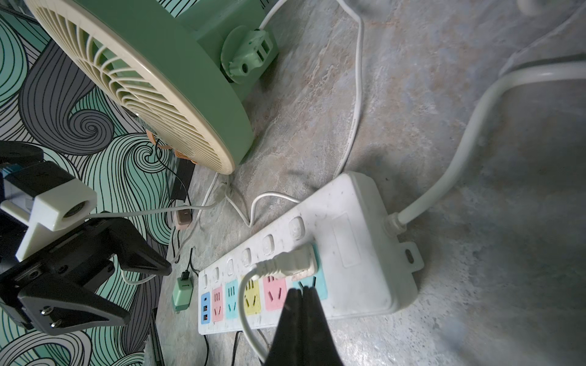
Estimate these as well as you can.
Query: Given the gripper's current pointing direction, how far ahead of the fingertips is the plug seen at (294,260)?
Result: 0.04 m ahead.
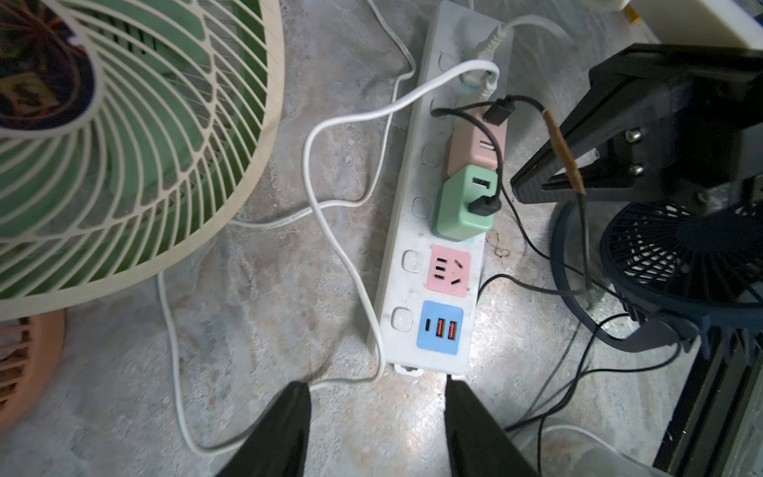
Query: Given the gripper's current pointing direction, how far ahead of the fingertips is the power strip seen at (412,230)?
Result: 0.13 m ahead.
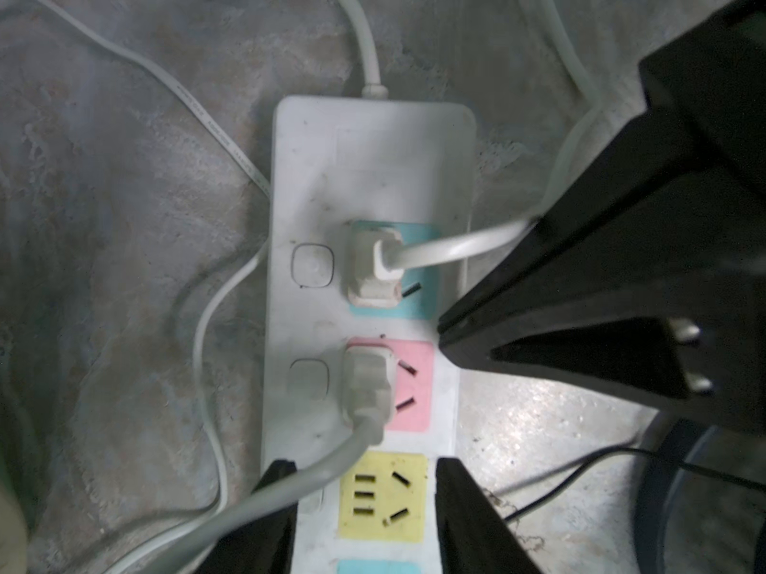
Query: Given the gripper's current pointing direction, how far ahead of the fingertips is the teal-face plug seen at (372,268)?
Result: 0.03 m ahead.
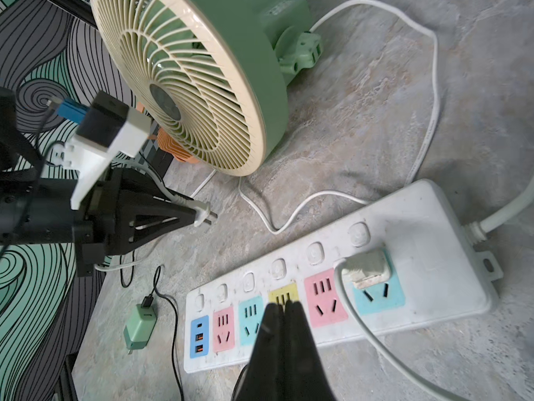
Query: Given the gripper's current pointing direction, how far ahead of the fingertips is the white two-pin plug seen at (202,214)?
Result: 0.20 m ahead.
